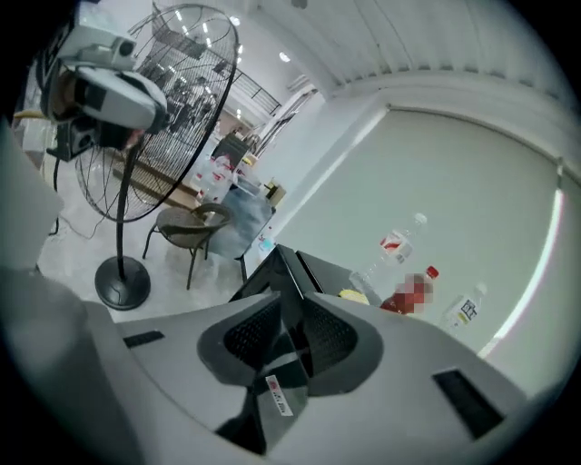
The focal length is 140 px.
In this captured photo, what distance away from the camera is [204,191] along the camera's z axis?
1.596 meters

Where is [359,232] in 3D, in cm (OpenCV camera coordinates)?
(48.6, 3.3, 94.5)

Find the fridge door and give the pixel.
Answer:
[268, 278]

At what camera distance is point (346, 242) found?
38.92 inches

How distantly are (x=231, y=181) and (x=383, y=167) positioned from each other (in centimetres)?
138.7

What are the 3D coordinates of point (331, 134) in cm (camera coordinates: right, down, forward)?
(42.9, -101.3, 130.6)

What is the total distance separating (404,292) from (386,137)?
56.77 inches

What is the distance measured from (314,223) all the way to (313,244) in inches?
8.20

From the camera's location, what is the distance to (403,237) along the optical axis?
0.869ft

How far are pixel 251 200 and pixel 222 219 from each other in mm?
327

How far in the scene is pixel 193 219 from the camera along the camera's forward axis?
1036 mm

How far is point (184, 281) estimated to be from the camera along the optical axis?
91.2 cm

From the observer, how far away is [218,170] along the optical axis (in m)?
1.704

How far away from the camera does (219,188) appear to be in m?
1.620

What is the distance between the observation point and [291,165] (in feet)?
5.386

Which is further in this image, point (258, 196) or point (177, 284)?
point (258, 196)

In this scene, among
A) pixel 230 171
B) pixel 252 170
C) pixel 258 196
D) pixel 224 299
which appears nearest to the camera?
pixel 224 299

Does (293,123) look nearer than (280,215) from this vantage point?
No
